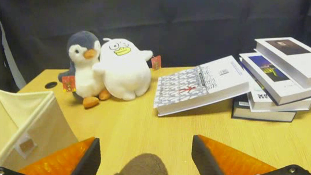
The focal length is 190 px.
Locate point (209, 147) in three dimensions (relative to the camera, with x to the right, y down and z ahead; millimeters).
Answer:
(40, 51, 129)

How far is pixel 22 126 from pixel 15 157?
0.06 meters

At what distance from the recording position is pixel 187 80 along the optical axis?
1.734 feet

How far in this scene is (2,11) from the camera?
2.347 feet

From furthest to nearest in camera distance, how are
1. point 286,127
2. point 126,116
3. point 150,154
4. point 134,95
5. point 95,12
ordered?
point 95,12, point 134,95, point 126,116, point 286,127, point 150,154

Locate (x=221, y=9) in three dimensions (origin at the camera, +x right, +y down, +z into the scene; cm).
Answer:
(28.4, -36.5, 69.9)

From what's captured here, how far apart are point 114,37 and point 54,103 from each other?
57.0 centimetres

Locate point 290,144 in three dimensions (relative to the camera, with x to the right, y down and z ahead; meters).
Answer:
(0.296, 0.154, 0.322)

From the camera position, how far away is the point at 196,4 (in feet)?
2.30

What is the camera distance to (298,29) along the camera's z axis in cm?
68.0

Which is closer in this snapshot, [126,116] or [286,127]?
[286,127]

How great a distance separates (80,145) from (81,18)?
2.623ft

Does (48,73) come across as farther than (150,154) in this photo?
Yes

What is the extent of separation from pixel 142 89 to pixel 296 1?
0.83m

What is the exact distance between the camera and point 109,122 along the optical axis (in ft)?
1.57

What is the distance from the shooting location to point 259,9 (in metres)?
0.67

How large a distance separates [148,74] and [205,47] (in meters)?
0.36

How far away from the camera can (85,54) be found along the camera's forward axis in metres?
0.49

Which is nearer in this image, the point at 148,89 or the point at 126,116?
the point at 126,116

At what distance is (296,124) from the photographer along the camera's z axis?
0.37 meters

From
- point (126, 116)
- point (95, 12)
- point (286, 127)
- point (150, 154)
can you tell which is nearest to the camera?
point (150, 154)

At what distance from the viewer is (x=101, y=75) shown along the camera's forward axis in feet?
1.75

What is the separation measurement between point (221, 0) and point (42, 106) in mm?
760
